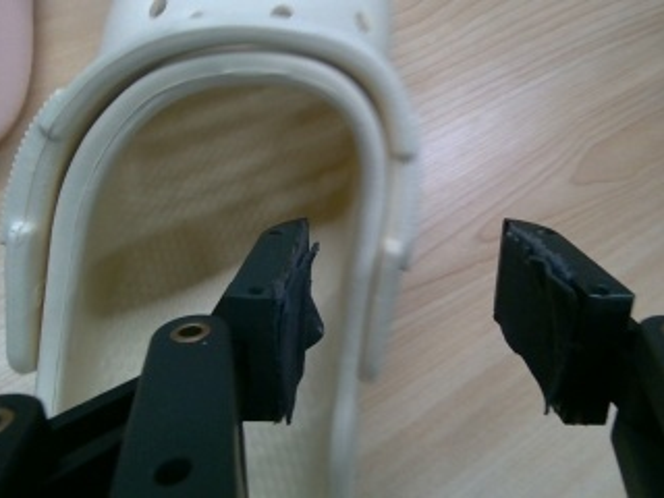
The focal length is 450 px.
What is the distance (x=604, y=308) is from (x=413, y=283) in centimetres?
11.3

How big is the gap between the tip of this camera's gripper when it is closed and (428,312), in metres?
0.075

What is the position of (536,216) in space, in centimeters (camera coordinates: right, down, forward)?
(9.2, -1.5, 19.7)

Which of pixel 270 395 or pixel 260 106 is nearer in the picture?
pixel 270 395

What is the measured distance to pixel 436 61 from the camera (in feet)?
0.705

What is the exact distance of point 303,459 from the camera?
5.30 inches

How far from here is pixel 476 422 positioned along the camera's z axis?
0.553 feet

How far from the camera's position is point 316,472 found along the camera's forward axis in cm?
13.5

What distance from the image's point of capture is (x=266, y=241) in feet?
0.309

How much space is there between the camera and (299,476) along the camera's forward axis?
0.434 ft

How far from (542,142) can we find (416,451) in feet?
0.494

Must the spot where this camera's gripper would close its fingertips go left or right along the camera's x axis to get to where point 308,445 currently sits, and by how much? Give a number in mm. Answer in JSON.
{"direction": "left", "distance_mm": 24}

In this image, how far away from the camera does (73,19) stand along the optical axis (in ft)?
0.657

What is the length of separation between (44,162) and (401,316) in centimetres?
12.6

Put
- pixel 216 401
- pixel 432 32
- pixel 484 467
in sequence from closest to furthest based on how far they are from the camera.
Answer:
pixel 216 401 → pixel 484 467 → pixel 432 32

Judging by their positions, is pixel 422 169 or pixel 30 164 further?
pixel 422 169

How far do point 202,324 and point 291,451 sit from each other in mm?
78

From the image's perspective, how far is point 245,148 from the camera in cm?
17.3

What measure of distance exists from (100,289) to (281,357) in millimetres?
102

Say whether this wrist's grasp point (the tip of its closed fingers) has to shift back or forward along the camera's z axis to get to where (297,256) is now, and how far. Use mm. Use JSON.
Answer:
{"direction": "back", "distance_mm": 21}

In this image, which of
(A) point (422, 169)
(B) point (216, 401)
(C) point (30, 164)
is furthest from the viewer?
(A) point (422, 169)

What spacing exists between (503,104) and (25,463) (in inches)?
8.60

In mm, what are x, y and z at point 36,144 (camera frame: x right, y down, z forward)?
(-63, -22, 99)

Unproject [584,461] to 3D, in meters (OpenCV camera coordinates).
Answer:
(0.098, 0.083, 0.168)

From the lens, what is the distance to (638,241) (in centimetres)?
19.8

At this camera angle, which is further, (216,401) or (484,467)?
(484,467)

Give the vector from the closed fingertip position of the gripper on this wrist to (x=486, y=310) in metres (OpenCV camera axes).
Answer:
(0.047, 0.023, 0.071)
